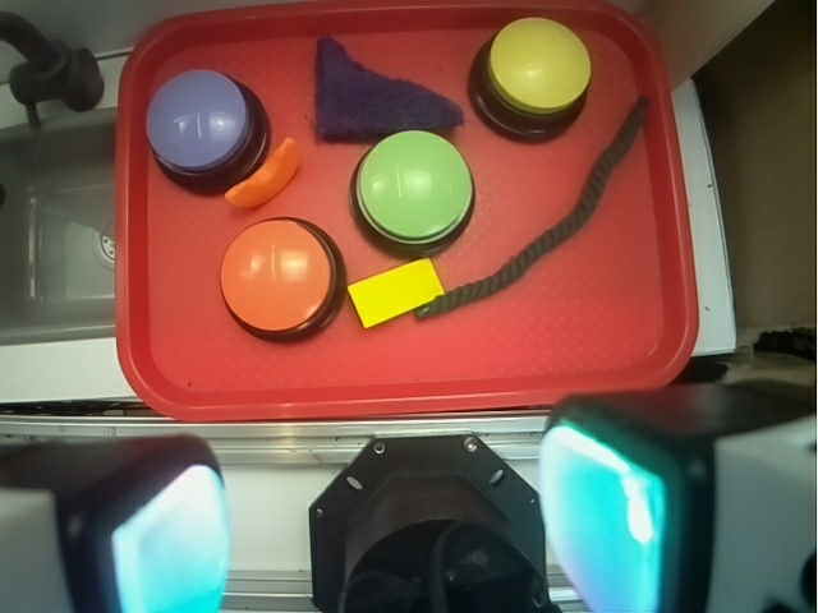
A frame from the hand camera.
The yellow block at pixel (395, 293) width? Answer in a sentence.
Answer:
In reality, the yellow block at pixel (395, 293) is 3.2 cm wide.
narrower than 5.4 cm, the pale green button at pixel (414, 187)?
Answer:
No.
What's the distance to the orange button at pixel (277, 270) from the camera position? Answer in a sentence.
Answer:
The camera is separated from the orange button at pixel (277, 270) by 27.1 cm.
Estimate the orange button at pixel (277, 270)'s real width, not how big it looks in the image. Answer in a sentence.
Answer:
Measured across, the orange button at pixel (277, 270) comes to 7.8 cm.
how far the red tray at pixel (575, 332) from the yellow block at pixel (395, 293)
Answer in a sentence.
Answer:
Going straight from the red tray at pixel (575, 332) to the yellow block at pixel (395, 293) covers 13.6 cm.
